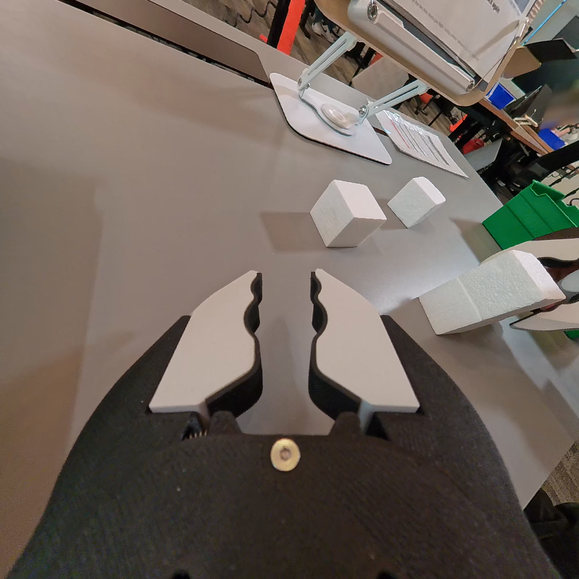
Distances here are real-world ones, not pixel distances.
point (75, 50)–point (425, 284) distance ... 44.9 centimeters
point (9, 282) depth from viewpoint ... 13.0 centimeters
proximity winner point (300, 231) vs point (425, 284) ... point (300, 231)
